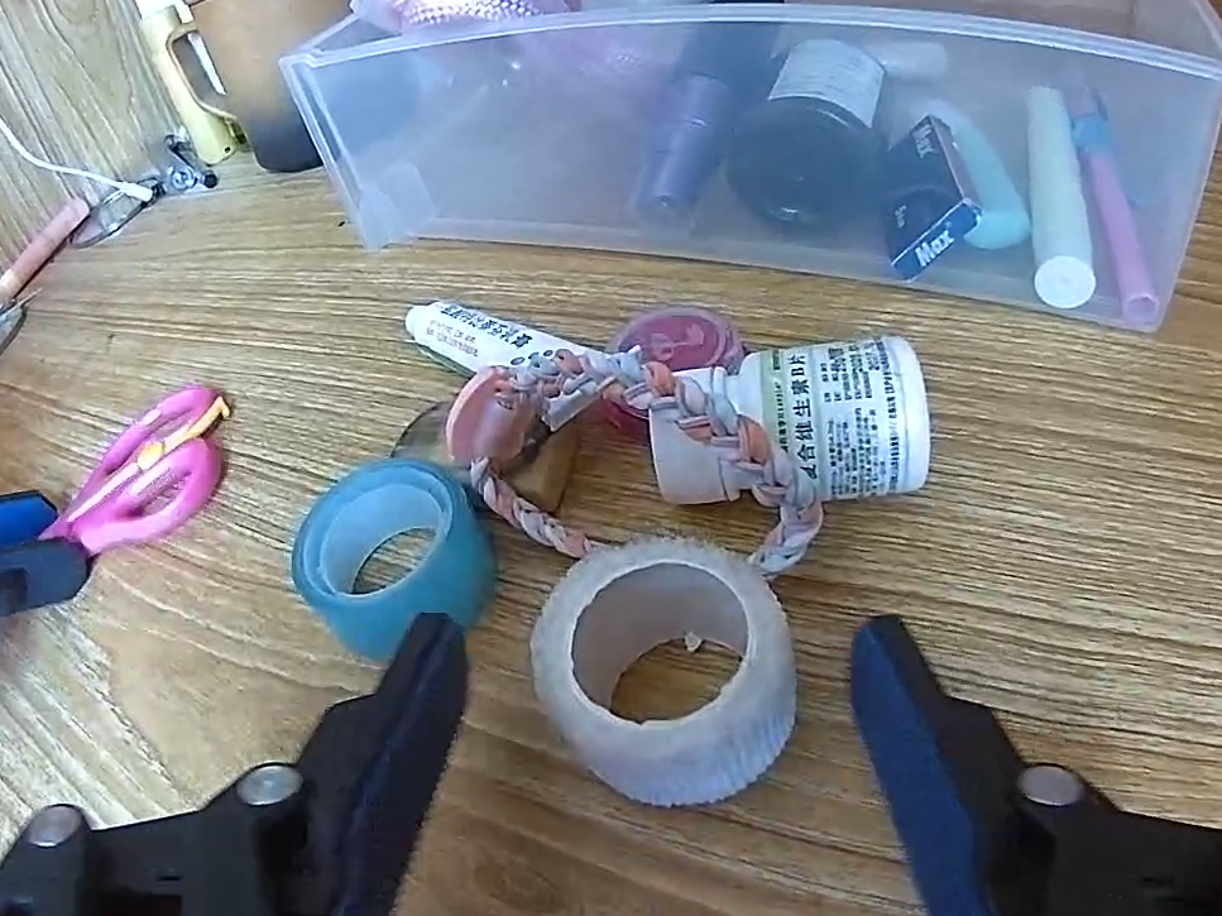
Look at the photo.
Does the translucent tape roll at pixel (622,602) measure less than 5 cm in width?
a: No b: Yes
b
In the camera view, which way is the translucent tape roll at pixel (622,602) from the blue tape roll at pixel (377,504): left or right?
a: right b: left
a
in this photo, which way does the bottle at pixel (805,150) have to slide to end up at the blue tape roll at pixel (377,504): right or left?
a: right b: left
b
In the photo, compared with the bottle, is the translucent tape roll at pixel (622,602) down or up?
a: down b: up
a
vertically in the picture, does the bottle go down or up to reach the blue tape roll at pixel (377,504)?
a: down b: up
a
